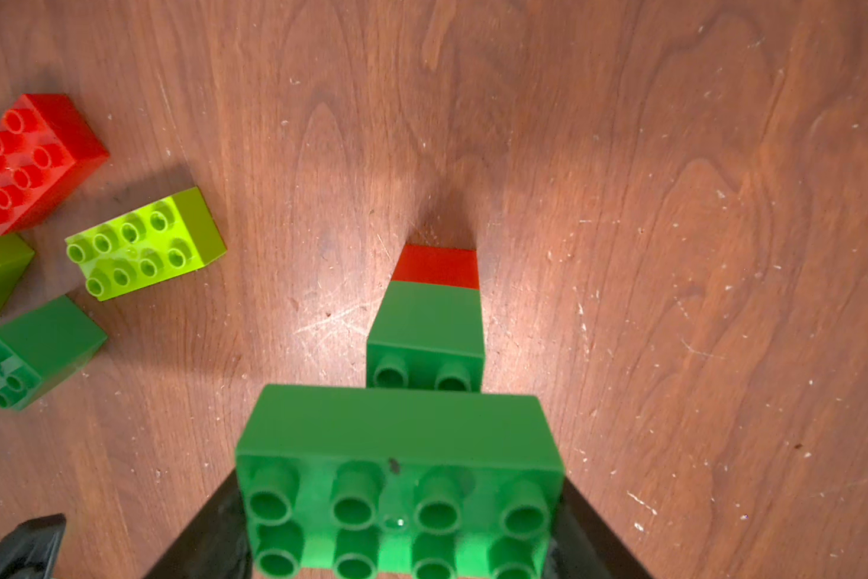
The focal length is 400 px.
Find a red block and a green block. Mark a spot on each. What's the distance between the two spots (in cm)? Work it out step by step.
Red block: pixel (35, 157), depth ≈ 16.8 cm
Green block: pixel (414, 482), depth ≈ 7.6 cm
Difference across the image ≈ 17.5 cm
Depth difference = 16.8 - 7.6 = 9.2 cm
Total distance = √(difference across the image² + depth difference²) = √(17.5² + 9.2²) = 19.8 cm
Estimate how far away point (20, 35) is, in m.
0.174
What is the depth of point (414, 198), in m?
0.172
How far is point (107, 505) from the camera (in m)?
0.266
